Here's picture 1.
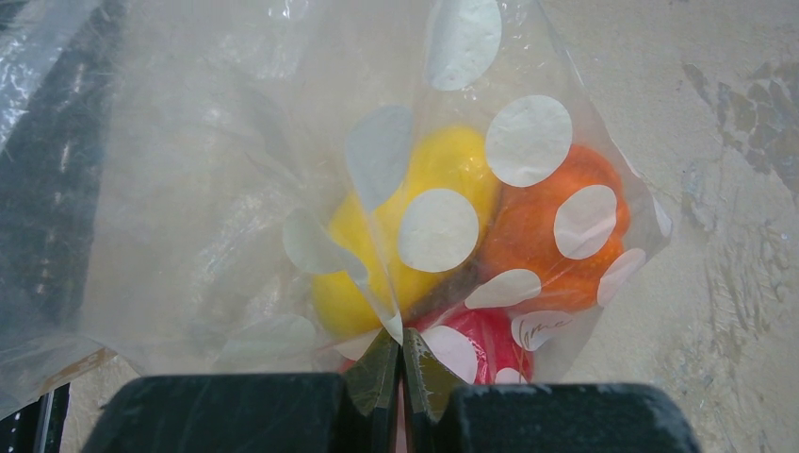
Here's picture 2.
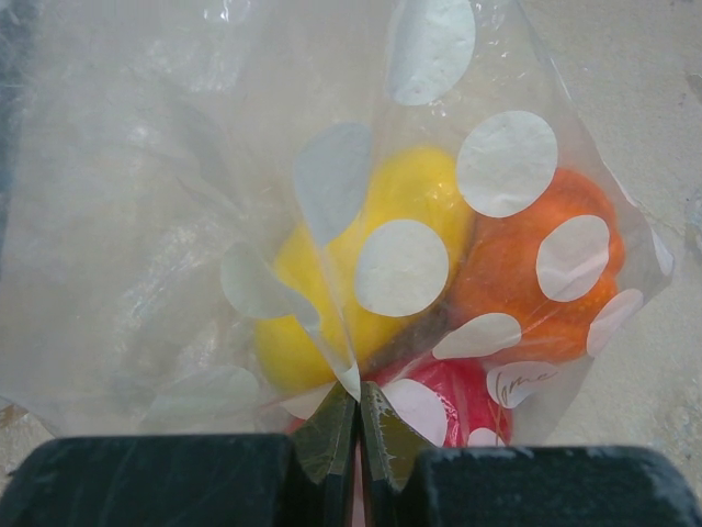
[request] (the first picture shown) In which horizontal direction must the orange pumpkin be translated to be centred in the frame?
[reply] left
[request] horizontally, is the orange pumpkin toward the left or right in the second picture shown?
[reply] right
